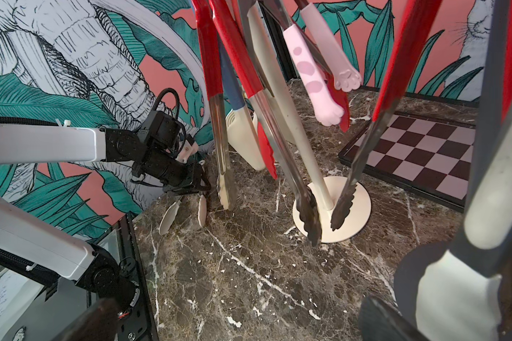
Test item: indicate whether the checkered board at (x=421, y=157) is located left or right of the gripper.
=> right
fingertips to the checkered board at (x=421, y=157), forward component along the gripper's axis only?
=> roughly 31.4cm
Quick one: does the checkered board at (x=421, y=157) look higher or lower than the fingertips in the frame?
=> higher
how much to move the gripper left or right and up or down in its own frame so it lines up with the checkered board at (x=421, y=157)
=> 31.2cm right, then 7.4cm down
